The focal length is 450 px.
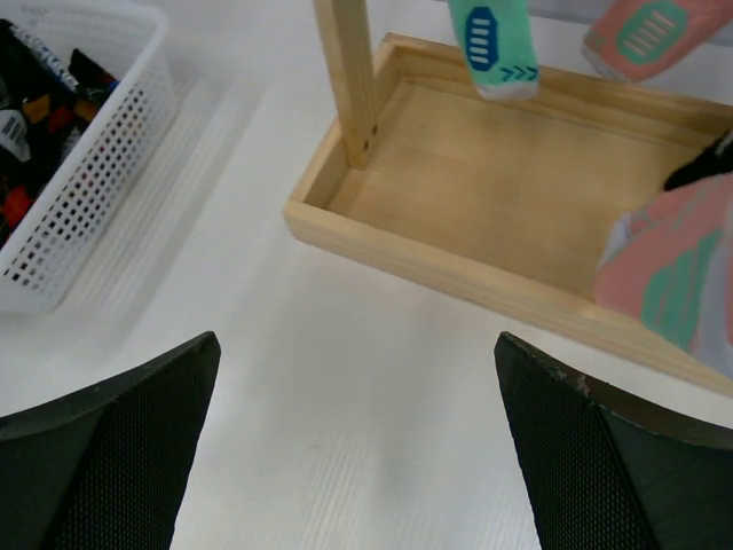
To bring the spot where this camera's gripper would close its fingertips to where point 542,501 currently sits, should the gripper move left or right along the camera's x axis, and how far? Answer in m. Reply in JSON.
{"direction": "right", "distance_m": 0.047}

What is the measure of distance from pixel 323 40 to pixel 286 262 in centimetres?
19.5

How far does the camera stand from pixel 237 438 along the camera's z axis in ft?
1.209

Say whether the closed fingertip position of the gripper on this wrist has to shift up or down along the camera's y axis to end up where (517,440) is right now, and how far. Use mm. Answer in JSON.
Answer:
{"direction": "down", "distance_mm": 26}

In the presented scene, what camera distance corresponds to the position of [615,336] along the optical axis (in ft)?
1.080

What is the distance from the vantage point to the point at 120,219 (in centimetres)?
47.6

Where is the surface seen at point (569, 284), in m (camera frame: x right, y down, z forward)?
(0.175, 0.005, 0.384)

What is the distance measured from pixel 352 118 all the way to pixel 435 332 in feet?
0.657

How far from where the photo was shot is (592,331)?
33.9 cm

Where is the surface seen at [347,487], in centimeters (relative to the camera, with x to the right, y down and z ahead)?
(-1.5, 16.0, 34.3)

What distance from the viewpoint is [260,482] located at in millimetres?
352

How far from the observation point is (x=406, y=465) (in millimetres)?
345

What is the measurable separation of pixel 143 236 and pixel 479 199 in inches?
13.50

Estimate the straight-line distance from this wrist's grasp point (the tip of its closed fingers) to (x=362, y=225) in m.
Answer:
0.237

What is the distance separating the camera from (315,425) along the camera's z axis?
1.198 feet

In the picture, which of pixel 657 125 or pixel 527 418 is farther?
pixel 657 125

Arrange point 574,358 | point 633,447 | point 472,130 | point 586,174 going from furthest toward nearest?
point 472,130, point 586,174, point 574,358, point 633,447

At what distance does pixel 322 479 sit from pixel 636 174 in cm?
39.2

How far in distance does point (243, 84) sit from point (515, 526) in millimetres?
531

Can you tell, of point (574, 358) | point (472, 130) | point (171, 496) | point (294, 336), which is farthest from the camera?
point (472, 130)

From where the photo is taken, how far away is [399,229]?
16.76 inches

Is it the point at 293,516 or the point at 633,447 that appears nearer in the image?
the point at 633,447

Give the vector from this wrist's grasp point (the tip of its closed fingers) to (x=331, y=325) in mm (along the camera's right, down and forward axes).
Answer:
(-27, 22, 250)

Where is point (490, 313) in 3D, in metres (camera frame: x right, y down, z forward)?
(0.107, 0.030, 0.385)

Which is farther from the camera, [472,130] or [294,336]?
[472,130]

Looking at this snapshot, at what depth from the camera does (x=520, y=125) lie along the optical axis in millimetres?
458

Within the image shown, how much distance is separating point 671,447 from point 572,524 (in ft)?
0.134
